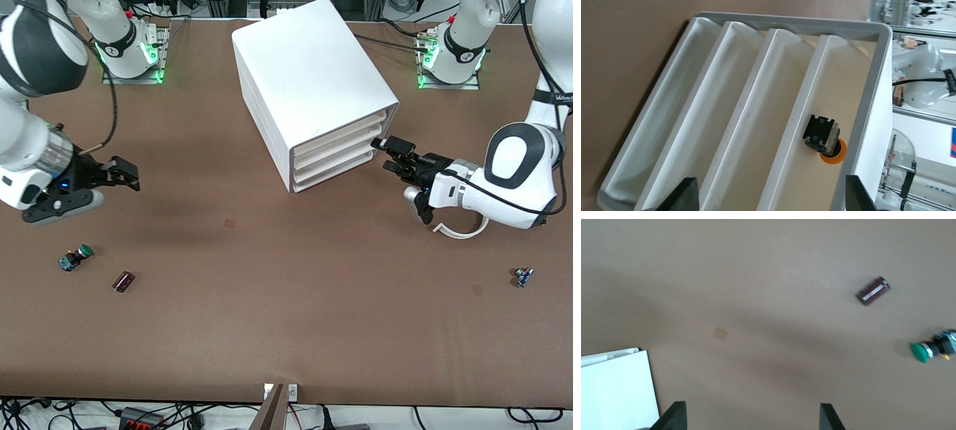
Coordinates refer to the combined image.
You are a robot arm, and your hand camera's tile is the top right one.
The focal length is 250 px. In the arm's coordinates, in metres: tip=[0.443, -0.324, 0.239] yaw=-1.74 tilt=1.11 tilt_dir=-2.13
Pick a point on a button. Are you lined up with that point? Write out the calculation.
Button: at (824, 137)
Going straight down, the gripper lands at: (582, 103)
Offset right in the picture ≈ 0.117 m
Offset up in the picture ≈ -0.043 m
Picture right, in the arm's axes = (cos(yaw), sin(yaw)) = (cos(-1.74), sin(-1.74)) = (-0.168, -0.986)
Picture up, in the arm's axes = (-sin(yaw), cos(yaw)) = (0.986, -0.168)
Move = offset right · picture right + offset up · picture up = 0.117 · (-0.168, -0.986) + (-0.043) · (0.986, -0.168) = (-0.062, -0.108) m
Target = tip + move = (0.443, -0.324) + (-0.062, -0.108) = (0.381, -0.432) m
Length of the move = √((-0.062)² + (-0.108)²) = 0.125 m
Lined up (within 0.02 m)? 0.125 ≥ 0.02, so no
